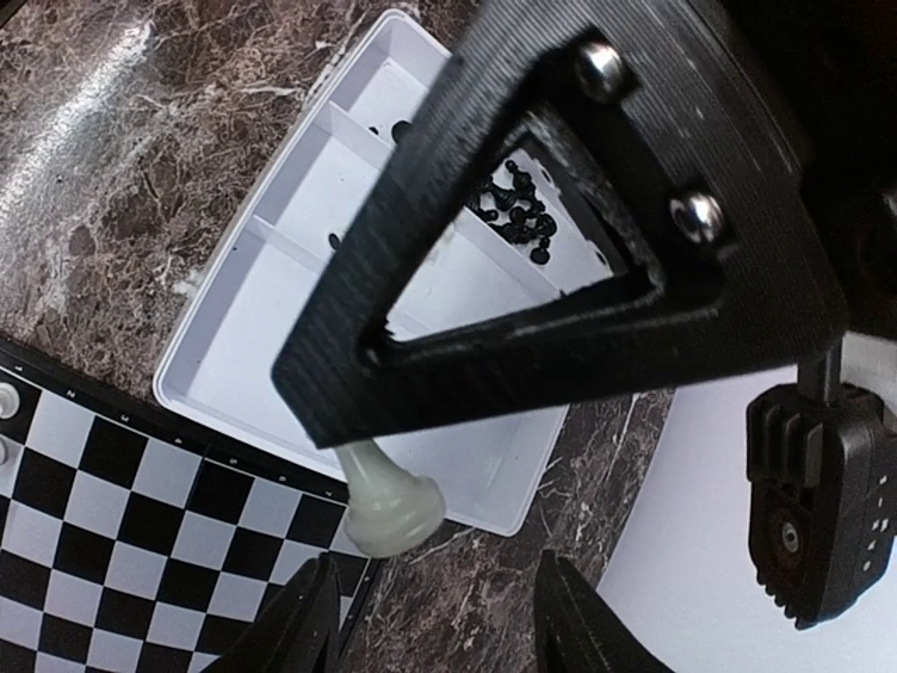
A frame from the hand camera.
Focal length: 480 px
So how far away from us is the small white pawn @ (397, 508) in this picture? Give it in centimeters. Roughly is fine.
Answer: Maybe 8 centimeters.
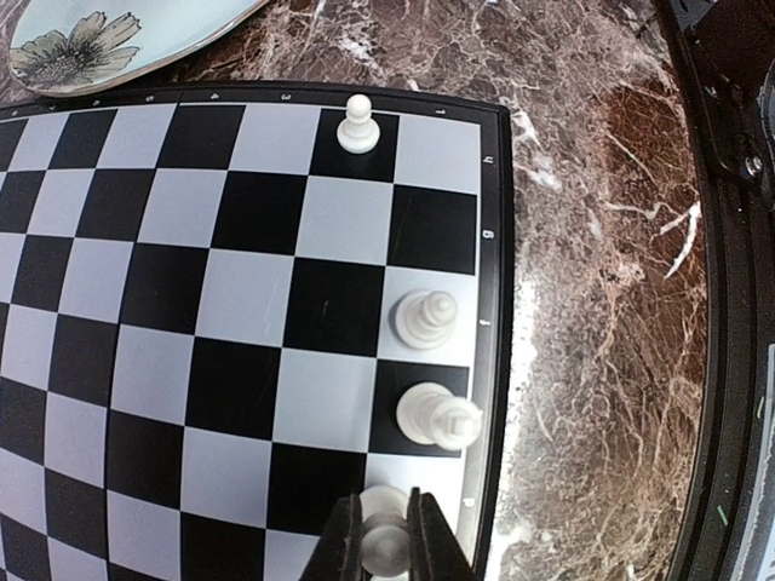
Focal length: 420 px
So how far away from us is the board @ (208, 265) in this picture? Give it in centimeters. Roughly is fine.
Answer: Maybe 14 centimeters.
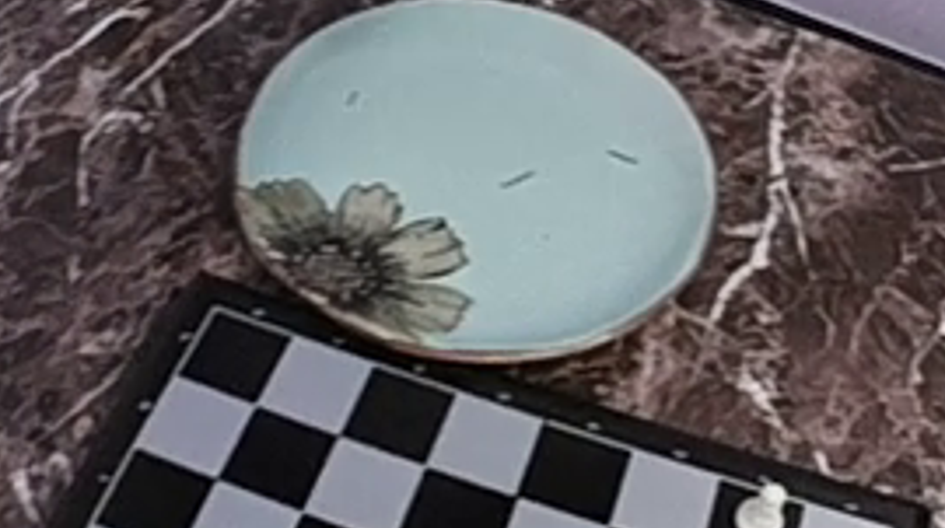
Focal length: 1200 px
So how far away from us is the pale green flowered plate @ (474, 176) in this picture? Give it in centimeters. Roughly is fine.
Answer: Maybe 49 centimeters.
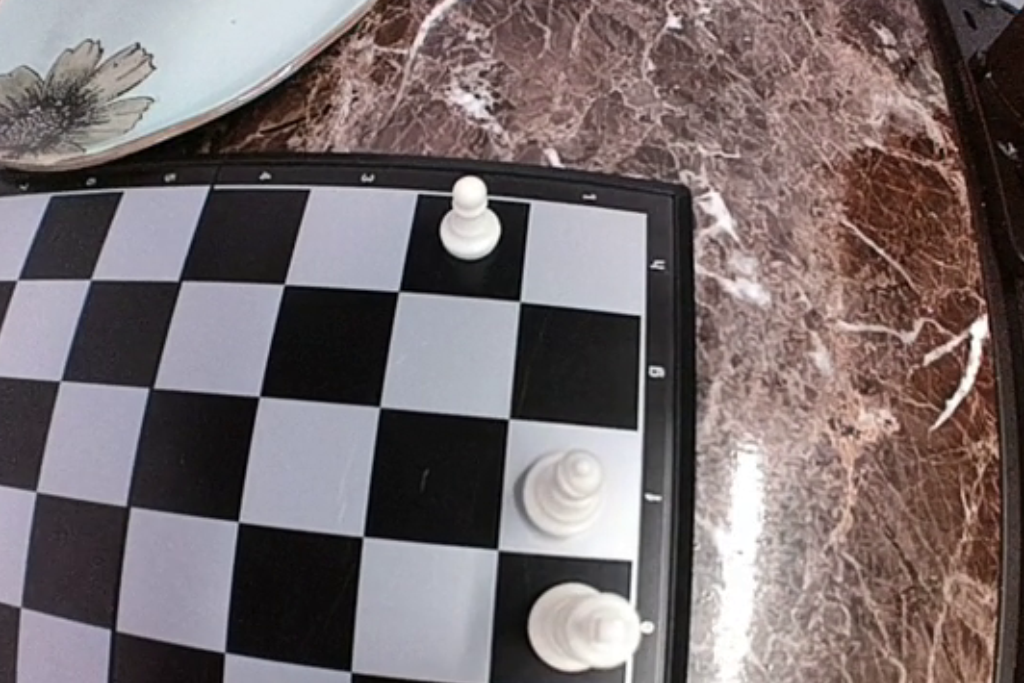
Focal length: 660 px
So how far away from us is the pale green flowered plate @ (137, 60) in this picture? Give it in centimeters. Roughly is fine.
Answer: Maybe 19 centimeters.
